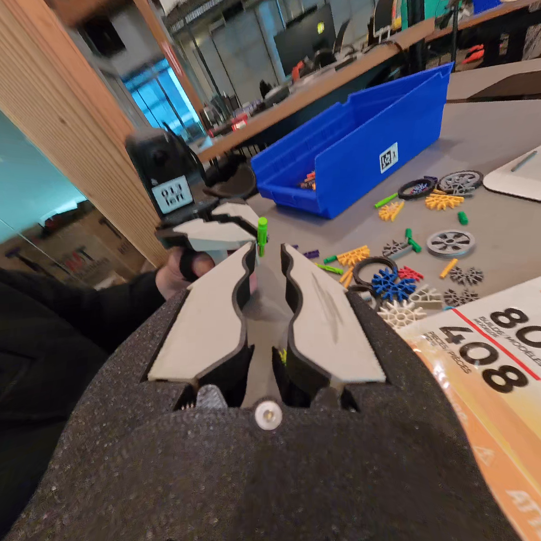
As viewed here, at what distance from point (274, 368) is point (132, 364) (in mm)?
170

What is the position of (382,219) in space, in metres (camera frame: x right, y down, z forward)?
(0.152, -0.068, 0.307)

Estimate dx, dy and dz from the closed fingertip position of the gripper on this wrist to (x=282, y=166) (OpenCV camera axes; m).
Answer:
(0.025, -0.208, 0.336)

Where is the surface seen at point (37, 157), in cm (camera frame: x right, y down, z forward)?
(-260.6, -126.4, 254.3)

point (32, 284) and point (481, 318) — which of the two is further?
point (32, 284)

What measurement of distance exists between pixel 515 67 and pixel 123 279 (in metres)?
2.92

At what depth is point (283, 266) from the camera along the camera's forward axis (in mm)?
133

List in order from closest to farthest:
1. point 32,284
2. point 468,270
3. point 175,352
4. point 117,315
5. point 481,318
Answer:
point 175,352
point 481,318
point 468,270
point 32,284
point 117,315

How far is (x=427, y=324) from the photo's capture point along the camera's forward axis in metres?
0.17

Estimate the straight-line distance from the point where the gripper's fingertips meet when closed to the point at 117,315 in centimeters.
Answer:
32.2

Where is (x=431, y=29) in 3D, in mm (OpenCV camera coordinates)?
(441, -660, 621)

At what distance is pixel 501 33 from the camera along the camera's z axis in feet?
4.91

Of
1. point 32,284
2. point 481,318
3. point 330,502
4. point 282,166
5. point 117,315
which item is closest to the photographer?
point 330,502

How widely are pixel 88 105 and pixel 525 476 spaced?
2.680 feet

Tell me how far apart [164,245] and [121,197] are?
551mm

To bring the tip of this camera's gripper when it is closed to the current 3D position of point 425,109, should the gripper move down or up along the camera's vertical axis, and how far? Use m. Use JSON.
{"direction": "up", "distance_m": 0.236}

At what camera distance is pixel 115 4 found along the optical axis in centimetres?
379.8

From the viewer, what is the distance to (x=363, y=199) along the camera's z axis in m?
0.37

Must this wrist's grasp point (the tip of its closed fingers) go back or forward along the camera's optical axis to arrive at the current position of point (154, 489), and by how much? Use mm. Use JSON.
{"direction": "back", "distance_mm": 112}

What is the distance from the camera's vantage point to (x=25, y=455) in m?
0.15

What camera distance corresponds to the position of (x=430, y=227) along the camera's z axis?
0.859 feet

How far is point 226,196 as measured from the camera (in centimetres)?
43.1

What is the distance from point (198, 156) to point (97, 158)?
258mm

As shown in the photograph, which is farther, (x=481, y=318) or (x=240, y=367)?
(x=481, y=318)

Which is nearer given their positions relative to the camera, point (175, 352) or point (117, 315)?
point (175, 352)

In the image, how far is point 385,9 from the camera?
7.052 feet

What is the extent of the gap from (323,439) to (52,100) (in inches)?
30.65
